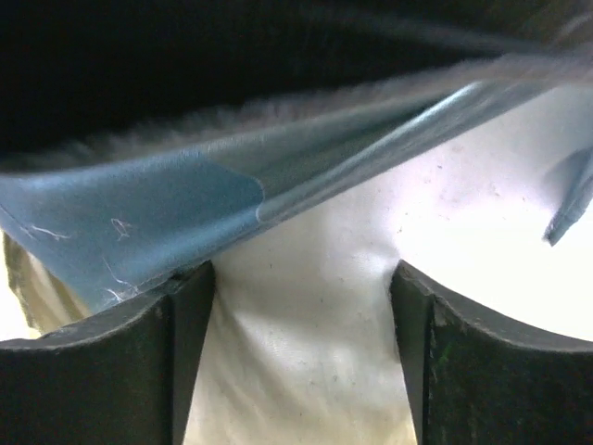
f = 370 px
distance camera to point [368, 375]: 0.14 m
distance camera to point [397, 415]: 0.14 m
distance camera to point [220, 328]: 0.15 m
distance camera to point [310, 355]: 0.14 m
